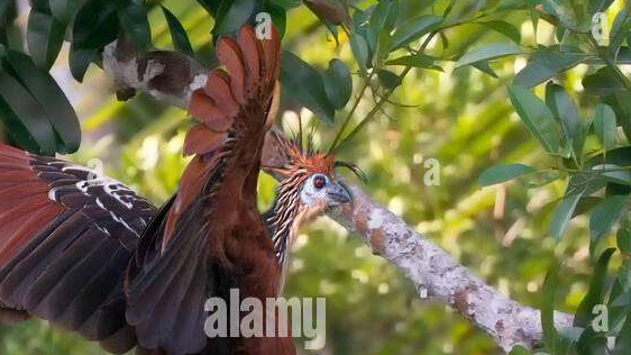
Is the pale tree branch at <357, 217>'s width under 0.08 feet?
No
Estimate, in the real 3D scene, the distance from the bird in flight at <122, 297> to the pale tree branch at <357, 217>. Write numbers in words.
One foot
